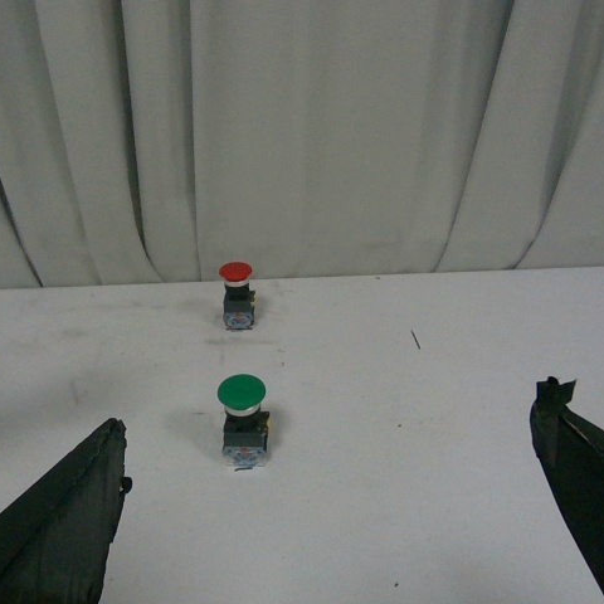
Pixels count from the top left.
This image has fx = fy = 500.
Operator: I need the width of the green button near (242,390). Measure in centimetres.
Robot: 4 cm.
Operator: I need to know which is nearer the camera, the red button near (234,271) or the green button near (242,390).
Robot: The green button.
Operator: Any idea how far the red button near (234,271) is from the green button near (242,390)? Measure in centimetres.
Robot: 21 cm.
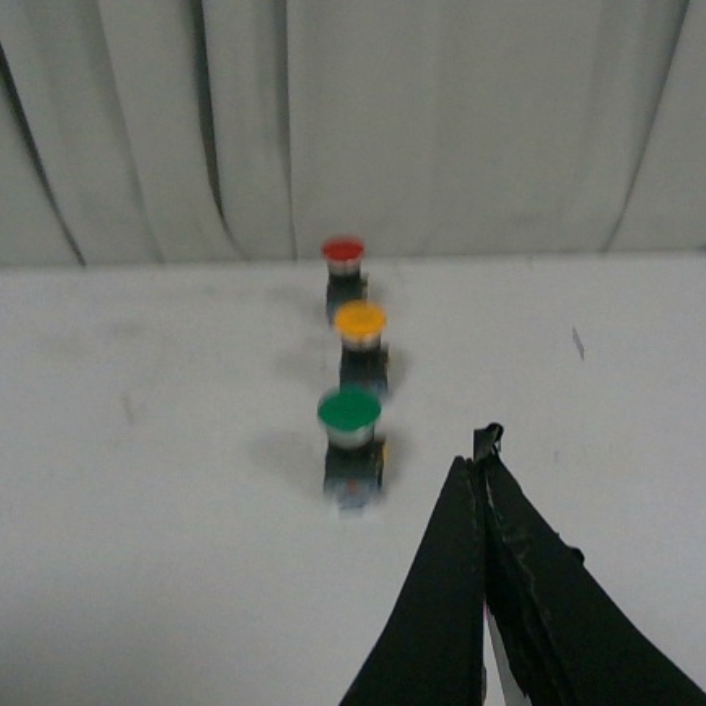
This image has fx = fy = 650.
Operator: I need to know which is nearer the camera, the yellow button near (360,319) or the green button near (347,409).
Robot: The green button.
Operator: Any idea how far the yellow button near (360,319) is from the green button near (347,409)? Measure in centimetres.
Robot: 10 cm.
